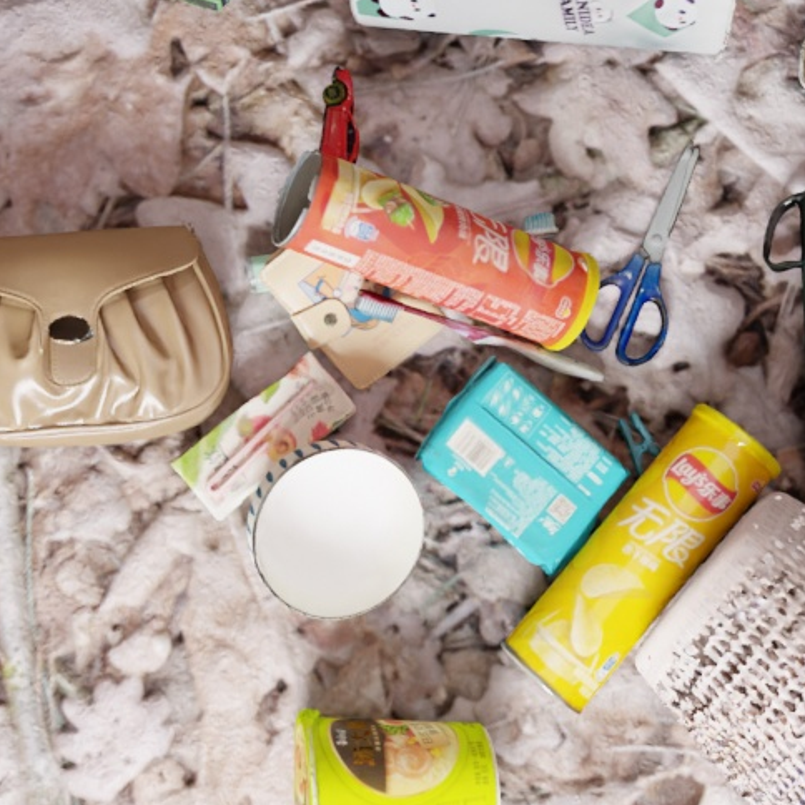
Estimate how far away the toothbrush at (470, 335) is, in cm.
105.7
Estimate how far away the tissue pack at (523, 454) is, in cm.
104.3
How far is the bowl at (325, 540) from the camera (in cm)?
101.5
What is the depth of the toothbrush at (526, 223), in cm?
107.8
